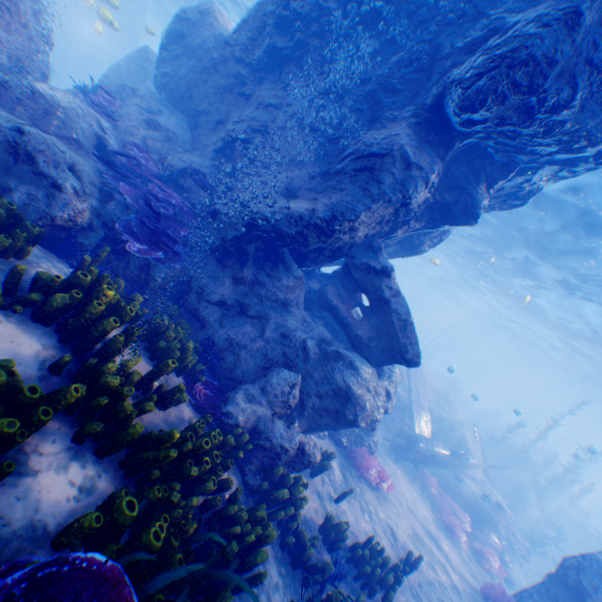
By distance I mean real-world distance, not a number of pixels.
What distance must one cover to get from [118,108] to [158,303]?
6.10 metres

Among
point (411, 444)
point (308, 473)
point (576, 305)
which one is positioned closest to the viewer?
point (308, 473)

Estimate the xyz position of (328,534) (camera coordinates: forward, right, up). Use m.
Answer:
(6.20, 0.57, -4.81)

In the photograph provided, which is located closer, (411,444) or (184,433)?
(184,433)

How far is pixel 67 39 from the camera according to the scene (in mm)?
28359

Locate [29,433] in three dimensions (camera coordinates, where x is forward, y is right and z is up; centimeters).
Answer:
(259, -233, -114)

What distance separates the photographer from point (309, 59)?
8.06 meters

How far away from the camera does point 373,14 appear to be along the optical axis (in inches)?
290

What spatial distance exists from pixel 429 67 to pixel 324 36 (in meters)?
3.05

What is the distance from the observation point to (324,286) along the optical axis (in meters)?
8.62

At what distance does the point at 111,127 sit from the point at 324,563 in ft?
36.3

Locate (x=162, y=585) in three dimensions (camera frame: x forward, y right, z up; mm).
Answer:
(2258, -1041, -2134)

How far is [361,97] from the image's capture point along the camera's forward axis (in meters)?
7.57

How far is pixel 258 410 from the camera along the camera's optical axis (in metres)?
5.73

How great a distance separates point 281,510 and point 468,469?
17.0 m

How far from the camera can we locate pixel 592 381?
32.0 meters

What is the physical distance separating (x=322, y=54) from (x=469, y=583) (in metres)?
16.0

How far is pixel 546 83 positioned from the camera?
4.95 m

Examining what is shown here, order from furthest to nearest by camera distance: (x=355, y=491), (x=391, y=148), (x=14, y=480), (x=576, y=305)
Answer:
1. (x=576, y=305)
2. (x=355, y=491)
3. (x=391, y=148)
4. (x=14, y=480)

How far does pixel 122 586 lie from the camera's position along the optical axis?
1872 millimetres

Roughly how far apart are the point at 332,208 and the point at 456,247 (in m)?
25.3

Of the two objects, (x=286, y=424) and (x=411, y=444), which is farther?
(x=411, y=444)

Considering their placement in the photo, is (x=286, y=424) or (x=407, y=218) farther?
(x=407, y=218)
